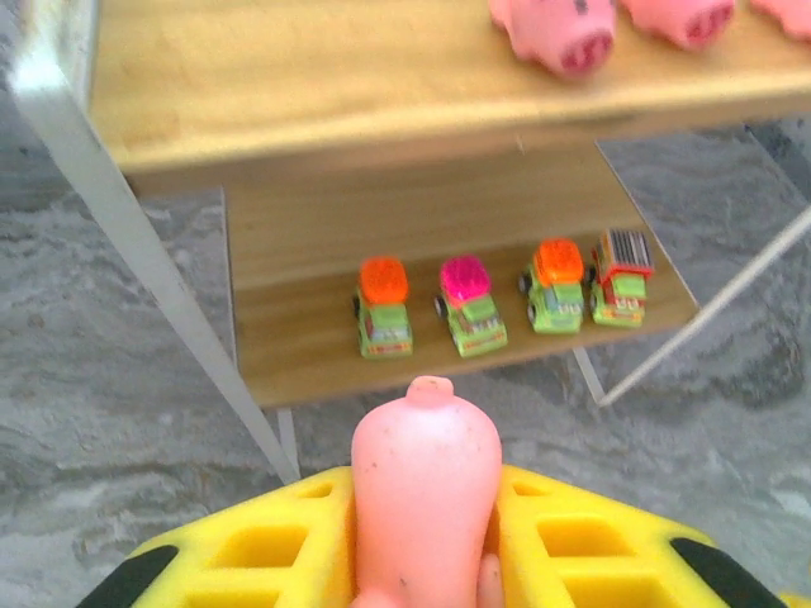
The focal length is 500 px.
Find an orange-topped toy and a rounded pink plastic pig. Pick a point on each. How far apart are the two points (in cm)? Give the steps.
Orange-topped toy: pixel (384, 328), depth ≈ 27.0 cm
Rounded pink plastic pig: pixel (426, 449), depth ≈ 7.5 cm
Difference across the image ≈ 1.9 cm
Depth difference = 27.0 - 7.5 = 19.5 cm
Straight-line distance = √(difference across the image² + depth difference²) = √(1.9² + 19.5²) = 19.6 cm
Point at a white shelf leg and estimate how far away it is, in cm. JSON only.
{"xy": [46, 100], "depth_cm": 10.1}
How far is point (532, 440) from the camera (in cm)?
43.5
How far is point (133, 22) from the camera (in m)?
0.152
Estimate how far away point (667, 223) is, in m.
0.582
